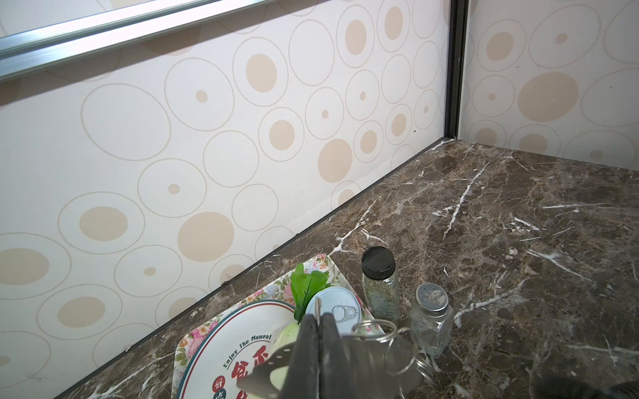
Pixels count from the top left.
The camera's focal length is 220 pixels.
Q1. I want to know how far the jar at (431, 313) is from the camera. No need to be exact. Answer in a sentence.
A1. The estimated depth of the jar at (431, 313) from the camera is 0.24 meters.

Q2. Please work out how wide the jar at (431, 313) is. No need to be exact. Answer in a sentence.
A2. To grasp the jar at (431, 313), the gripper must open about 0.05 meters.

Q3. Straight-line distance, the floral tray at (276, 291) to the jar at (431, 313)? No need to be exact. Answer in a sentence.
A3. The real-world distance between the floral tray at (276, 291) and the jar at (431, 313) is approximately 0.26 meters.

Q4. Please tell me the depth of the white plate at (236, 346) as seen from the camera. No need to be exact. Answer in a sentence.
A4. The white plate at (236, 346) sits 0.35 meters from the camera.

